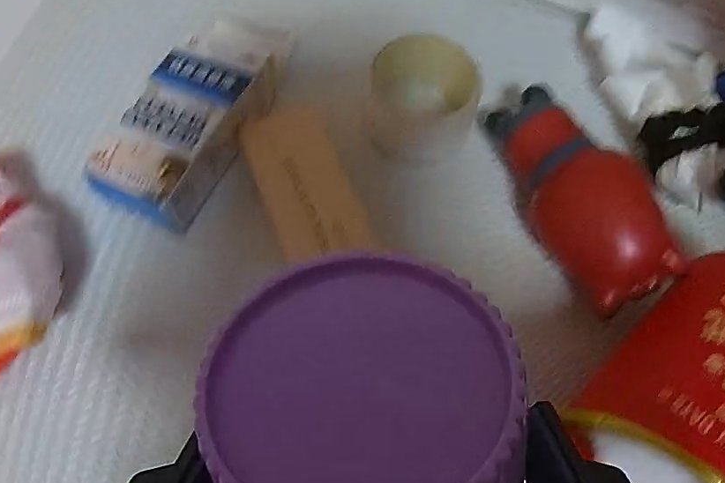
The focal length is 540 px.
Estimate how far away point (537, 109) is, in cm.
17.3
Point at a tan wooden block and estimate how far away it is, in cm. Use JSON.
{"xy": [309, 188], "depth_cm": 17.1}
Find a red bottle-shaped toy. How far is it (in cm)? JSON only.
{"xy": [591, 205], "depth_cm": 15.7}
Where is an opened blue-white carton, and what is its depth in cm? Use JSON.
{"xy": [185, 126], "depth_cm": 16.3}
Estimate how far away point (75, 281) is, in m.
0.17
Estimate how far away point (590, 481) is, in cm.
8.4
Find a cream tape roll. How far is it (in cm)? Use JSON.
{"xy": [423, 100], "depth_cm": 18.6}
